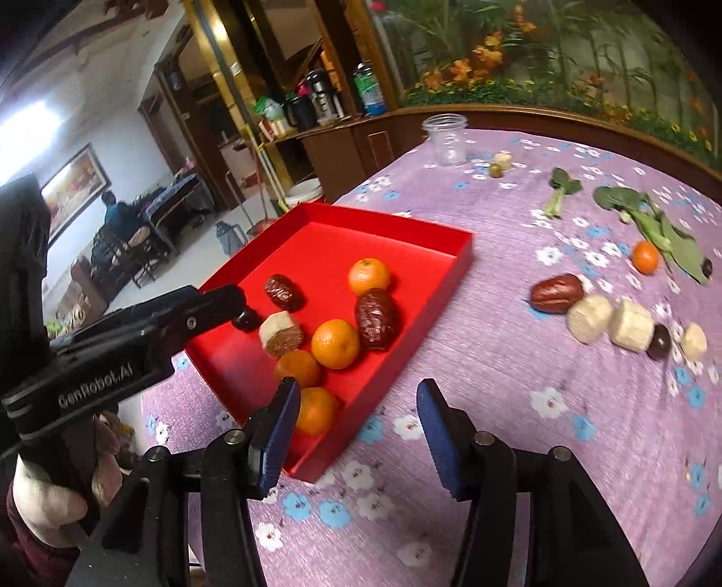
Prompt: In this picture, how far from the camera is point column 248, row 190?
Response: 139 inches.

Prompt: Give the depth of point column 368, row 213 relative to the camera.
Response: 11 inches.

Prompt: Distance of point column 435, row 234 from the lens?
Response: 10 inches.

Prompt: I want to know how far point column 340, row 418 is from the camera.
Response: 6 inches.

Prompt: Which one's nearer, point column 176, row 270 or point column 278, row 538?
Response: Point column 278, row 538.

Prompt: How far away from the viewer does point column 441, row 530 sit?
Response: 4 inches.

